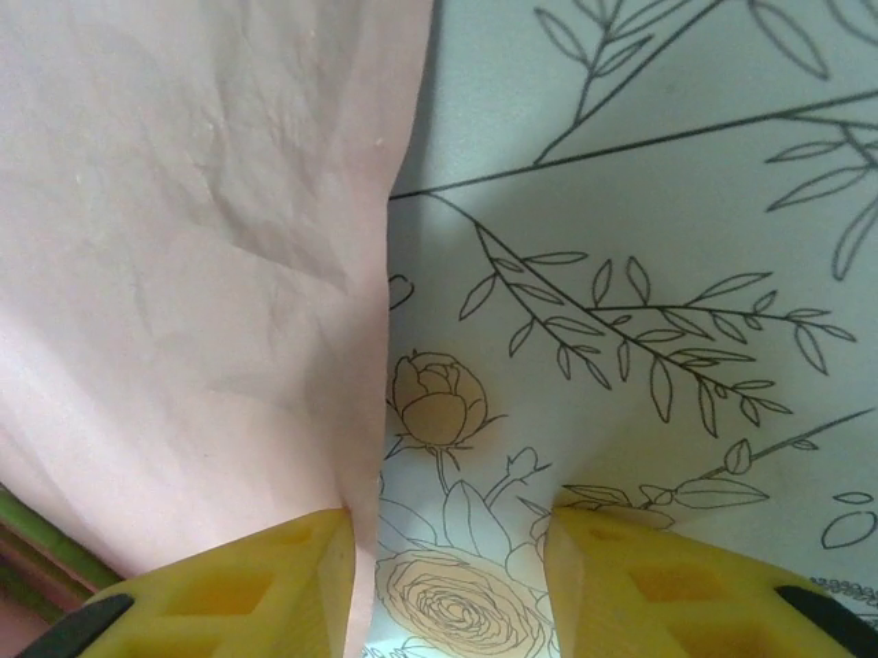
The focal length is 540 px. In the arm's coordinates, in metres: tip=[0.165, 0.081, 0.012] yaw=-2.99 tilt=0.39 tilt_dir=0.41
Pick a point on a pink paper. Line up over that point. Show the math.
Pink paper: at (179, 246)
Spot straight below the gripper: (457, 514)
Offset right in the image: about -0.046 m
Offset up in the image: about 0.048 m
Image right, in the arm's axes = (cos(yaw), sin(yaw)) = (cos(-2.99), sin(-2.99)) = (-0.989, -0.151)
Image up, in the arm's axes = (-sin(yaw), cos(yaw)) = (0.151, -0.989)
Move = offset right * image right + offset up * image up = -0.046 * (-0.989, -0.151) + 0.048 * (0.151, -0.989) = (0.053, -0.041) m
Target = tip + move = (0.165, 0.081) + (0.053, -0.041) = (0.218, 0.040) m
Distance to move = sqrt(0.053^2 + (-0.041)^2) = 0.067 m
Already lined up (within 0.02 m)? 0.067 >= 0.02, so no
